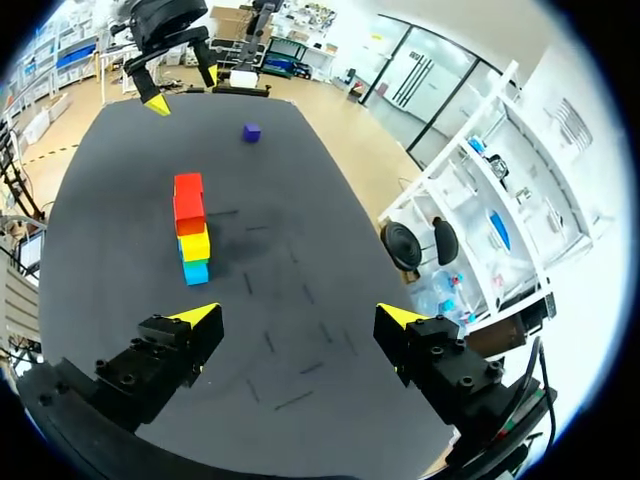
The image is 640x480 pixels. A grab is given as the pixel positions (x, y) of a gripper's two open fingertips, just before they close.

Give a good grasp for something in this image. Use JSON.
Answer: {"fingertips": [[167, 224], [213, 219]]}

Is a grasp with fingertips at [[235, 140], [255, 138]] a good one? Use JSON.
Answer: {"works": false, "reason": "finger_hits_object"}

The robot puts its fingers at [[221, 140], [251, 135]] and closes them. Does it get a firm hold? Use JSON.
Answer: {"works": false, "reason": "finger_hits_object"}

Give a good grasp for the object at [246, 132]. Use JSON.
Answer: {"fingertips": [[239, 132], [262, 138]]}

